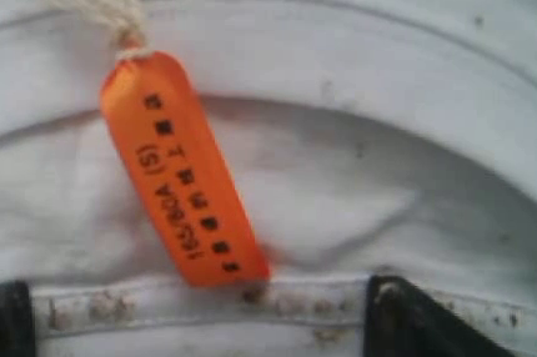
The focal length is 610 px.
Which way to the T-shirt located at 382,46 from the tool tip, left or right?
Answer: Right
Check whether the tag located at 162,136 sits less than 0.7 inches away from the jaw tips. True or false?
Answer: False
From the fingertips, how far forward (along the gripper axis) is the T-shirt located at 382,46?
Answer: 7 millimeters
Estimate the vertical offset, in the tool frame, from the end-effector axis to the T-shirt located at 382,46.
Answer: Up 53 millimeters
